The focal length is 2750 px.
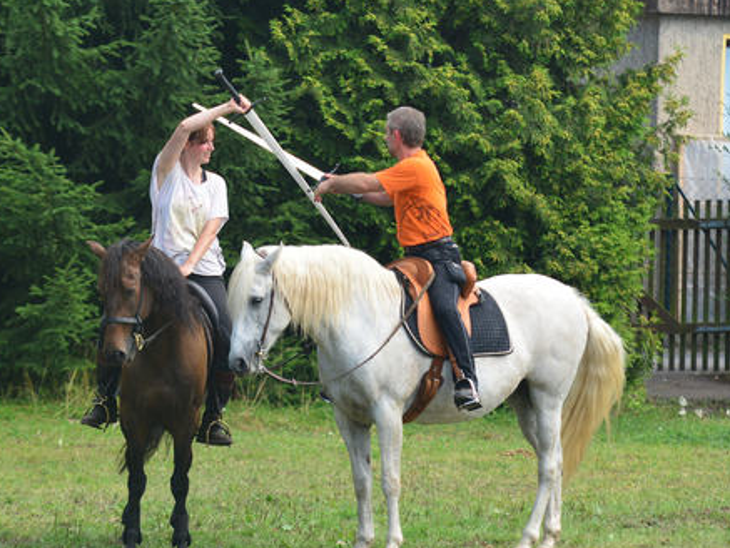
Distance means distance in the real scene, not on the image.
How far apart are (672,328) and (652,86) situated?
602cm

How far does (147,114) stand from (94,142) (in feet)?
2.60

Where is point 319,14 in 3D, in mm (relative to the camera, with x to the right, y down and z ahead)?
(-514, -2959, 31351)

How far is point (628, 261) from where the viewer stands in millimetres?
31568

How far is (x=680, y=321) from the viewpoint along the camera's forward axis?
39664 mm

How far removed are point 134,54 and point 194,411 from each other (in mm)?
13776

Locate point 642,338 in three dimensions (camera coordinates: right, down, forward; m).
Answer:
(3.28, 0.76, 32.67)

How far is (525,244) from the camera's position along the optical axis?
31778 mm

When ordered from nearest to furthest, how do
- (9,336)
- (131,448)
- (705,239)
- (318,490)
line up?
(131,448), (318,490), (9,336), (705,239)

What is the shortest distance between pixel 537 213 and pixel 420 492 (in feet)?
32.5

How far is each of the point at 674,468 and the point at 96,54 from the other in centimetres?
846

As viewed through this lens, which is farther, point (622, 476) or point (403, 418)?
point (622, 476)

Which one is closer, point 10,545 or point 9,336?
point 10,545

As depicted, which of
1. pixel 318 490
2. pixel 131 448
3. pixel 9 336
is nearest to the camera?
pixel 131 448

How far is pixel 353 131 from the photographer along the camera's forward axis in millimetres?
30517

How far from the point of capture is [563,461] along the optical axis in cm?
1847

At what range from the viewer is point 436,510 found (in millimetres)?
19689

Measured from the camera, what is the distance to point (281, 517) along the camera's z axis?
63.2ft

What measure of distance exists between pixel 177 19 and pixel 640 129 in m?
7.39

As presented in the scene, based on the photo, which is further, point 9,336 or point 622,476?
point 9,336

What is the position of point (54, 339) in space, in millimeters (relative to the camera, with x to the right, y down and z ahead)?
(-3163, 672, 27974)

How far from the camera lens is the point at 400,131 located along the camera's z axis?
53.7 feet

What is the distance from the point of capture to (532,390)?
17.9 metres
